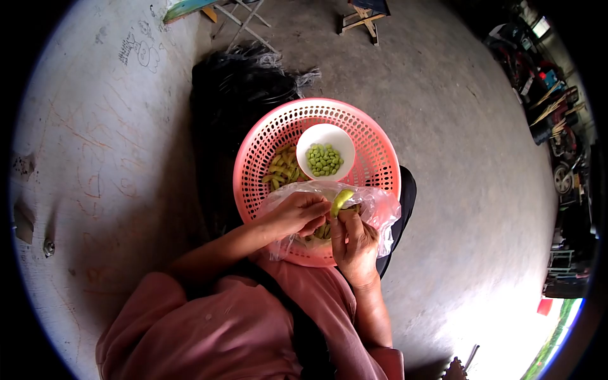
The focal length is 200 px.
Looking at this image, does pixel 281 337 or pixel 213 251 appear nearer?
pixel 281 337

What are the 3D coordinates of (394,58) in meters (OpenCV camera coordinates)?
(0.574, -0.848, 0.955)

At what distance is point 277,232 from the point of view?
29.8cm

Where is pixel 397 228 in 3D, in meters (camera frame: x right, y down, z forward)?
(0.209, 0.089, 0.406)

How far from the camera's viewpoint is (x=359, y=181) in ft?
1.564

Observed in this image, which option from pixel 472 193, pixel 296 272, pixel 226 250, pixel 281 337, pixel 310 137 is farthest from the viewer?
pixel 472 193

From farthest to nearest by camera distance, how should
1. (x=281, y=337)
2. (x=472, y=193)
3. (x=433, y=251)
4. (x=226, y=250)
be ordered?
1. (x=472, y=193)
2. (x=433, y=251)
3. (x=226, y=250)
4. (x=281, y=337)

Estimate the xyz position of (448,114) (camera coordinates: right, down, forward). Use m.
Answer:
(0.886, -0.466, 0.904)

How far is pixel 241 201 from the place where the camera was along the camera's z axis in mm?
347

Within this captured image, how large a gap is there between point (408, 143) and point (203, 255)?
939 mm

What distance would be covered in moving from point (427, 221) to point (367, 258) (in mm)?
716

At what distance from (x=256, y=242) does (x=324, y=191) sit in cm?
15.5

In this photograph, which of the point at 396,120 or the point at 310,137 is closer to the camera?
the point at 310,137

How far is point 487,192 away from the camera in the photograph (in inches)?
33.09

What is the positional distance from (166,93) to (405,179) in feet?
2.450

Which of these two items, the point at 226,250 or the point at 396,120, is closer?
the point at 226,250

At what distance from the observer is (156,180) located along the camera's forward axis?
14.66 inches

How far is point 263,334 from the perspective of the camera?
6.38 inches

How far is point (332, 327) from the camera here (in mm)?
203

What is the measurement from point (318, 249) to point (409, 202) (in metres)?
0.245

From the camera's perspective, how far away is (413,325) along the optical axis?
68.9cm

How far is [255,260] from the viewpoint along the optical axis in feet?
1.124

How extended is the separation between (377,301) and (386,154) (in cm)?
29.4
